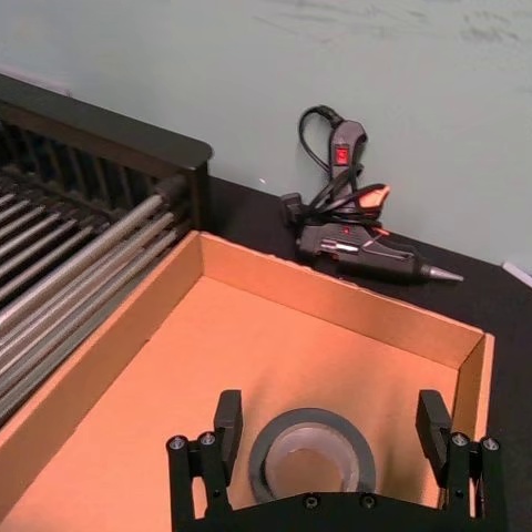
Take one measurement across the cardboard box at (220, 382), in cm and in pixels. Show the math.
Physical size: about 22.2 cm
Edge pixels: (47, 382), (489, 382)
Apparent size = 489 - 47 = 442 px
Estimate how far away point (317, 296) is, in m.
0.29
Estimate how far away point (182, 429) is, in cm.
23.6
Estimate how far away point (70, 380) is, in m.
0.21
